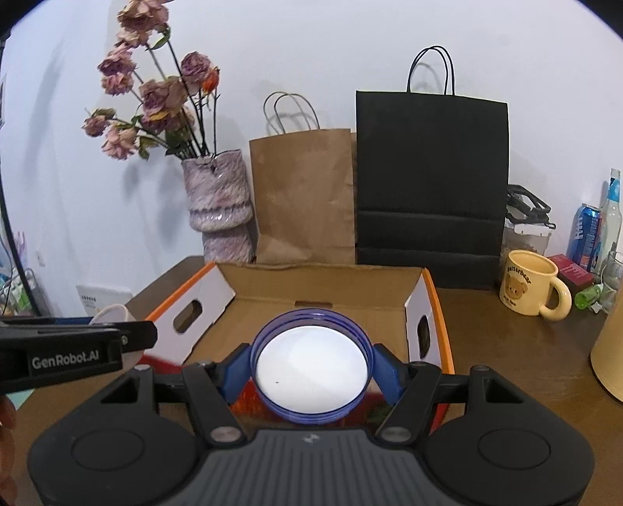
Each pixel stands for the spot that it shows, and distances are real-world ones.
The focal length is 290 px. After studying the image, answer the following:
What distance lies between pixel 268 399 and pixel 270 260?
473 mm

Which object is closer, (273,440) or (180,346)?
(273,440)

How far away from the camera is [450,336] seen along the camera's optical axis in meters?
0.356

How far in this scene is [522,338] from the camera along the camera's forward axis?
1.073 ft

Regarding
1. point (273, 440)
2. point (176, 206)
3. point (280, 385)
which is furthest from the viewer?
point (176, 206)

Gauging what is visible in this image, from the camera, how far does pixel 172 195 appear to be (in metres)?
0.662

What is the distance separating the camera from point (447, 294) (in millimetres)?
451

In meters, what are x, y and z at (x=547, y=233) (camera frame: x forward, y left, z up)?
(0.377, -0.411, 0.083)

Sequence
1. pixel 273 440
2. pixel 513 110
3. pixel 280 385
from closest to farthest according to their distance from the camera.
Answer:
1. pixel 273 440
2. pixel 280 385
3. pixel 513 110

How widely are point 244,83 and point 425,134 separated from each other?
0.386m

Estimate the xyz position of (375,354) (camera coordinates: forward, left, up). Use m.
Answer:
(0.129, -0.029, -0.034)

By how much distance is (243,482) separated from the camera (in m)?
0.041

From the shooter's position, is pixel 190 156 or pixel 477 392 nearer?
pixel 477 392

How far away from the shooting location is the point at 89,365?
0.274 ft

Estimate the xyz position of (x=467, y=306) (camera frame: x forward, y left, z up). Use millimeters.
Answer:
(414, -248, -42)

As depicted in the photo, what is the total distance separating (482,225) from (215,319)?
1.478 feet

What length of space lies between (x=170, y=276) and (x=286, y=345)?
54.1 centimetres

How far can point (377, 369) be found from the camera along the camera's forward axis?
0.124 metres

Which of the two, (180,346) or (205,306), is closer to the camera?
(180,346)

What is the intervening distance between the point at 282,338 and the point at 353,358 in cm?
3.7

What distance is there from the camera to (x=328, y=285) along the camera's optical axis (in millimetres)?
430

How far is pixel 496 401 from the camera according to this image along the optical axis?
0.072 metres
